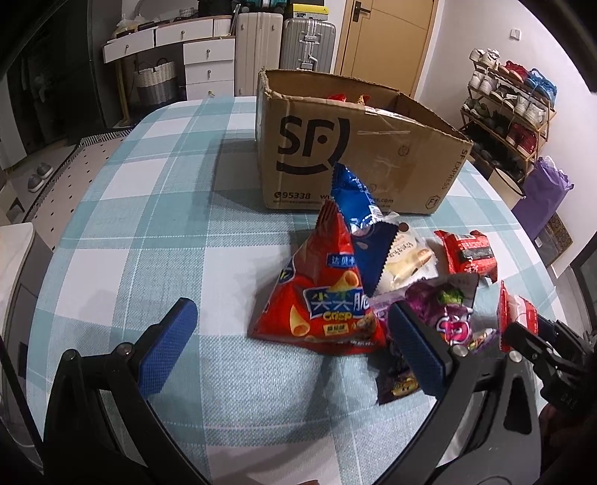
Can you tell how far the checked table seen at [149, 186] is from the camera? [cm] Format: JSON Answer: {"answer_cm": 22.2}
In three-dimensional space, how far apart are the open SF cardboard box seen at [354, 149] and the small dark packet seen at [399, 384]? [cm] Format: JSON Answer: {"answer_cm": 16.9}
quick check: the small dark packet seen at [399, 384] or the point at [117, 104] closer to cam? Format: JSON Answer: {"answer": "small dark packet seen at [399, 384]"}
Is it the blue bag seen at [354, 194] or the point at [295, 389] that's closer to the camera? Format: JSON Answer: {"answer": "point at [295, 389]"}
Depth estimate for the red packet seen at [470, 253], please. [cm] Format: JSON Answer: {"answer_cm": 17.1}
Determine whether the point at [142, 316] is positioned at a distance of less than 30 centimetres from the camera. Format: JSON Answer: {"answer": true}
